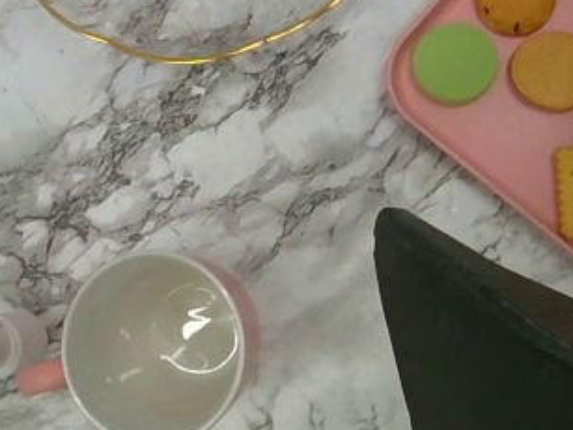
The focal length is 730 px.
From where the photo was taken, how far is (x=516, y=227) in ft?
1.333

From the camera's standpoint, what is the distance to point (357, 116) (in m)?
0.418

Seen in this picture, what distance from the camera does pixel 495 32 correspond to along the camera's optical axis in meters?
0.409

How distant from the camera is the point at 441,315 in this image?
0.383 ft

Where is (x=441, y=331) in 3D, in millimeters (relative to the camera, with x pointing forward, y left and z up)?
(117, -23, -17)

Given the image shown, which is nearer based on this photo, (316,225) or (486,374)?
(486,374)

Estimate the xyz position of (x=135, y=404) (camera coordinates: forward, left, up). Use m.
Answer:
(0.348, 0.071, -0.088)

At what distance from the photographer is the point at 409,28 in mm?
406

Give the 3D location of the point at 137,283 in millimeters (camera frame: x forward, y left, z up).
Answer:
(354, 73, -33)

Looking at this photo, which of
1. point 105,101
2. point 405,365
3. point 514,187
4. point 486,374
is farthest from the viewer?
point 105,101

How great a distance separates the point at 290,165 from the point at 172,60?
8.9cm

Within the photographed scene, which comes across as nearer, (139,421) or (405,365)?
(405,365)

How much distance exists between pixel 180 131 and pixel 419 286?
31.8 centimetres

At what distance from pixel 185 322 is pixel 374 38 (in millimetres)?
193

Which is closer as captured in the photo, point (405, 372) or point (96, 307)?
point (405, 372)

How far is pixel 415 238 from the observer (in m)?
0.130

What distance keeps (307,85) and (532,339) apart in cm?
34.6

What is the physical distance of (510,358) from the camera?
94 mm

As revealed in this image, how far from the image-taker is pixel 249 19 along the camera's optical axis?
427mm

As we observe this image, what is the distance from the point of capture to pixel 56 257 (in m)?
0.429

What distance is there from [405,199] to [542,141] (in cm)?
7.7

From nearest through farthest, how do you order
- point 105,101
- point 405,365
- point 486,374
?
point 486,374 → point 405,365 → point 105,101

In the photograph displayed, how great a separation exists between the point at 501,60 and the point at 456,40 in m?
0.027
